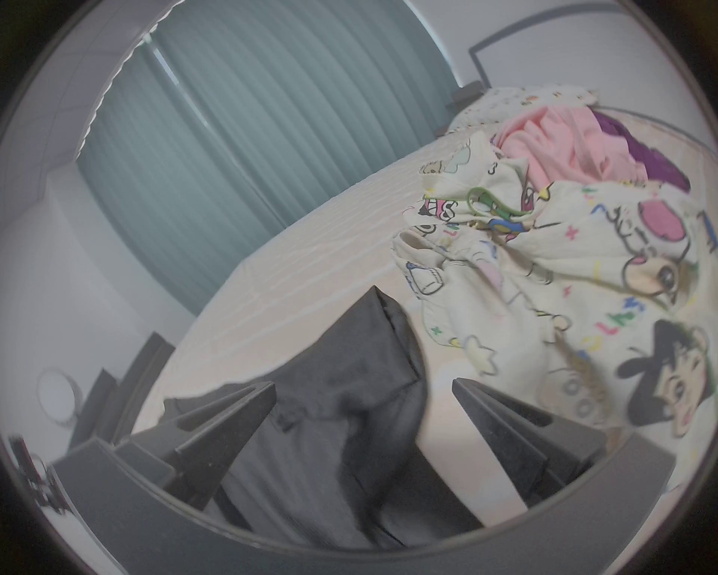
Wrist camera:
| lens-to-point (368,154) distance | 117.1 centimetres |
| dist point (343,368) to point (368,154) | 142.3 centimetres |
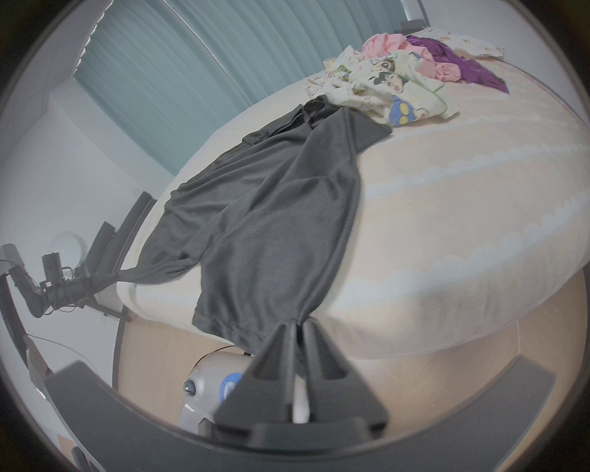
| lens-to-point (372,171) distance | 13.1 centimetres |
| dist point (354,342) to point (378,115) | 27.4 centimetres |
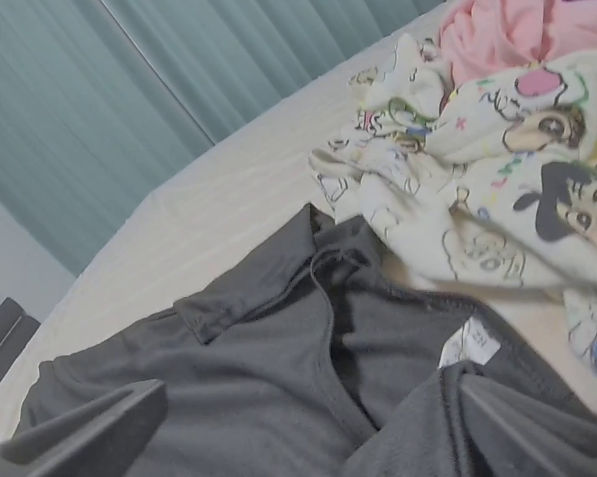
| lens-to-point (325,259) distance | 19.6 centimetres |
| dist point (325,259) to point (7,226) | 268.1 centimetres |
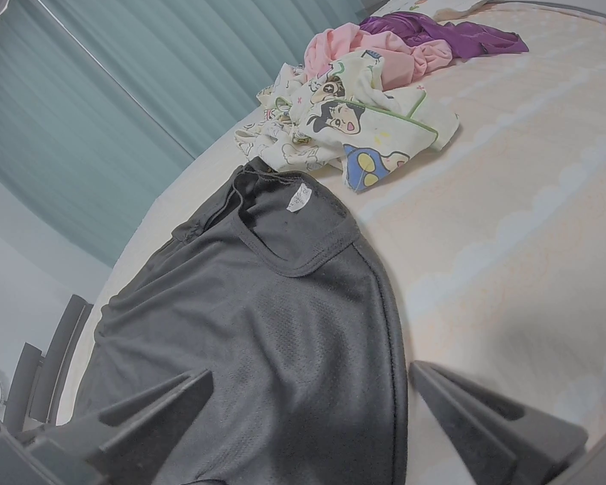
| lens-to-point (334,320) distance | 10.8 centimetres |
| dist point (205,243) to point (270,409) | 20.8 centimetres |
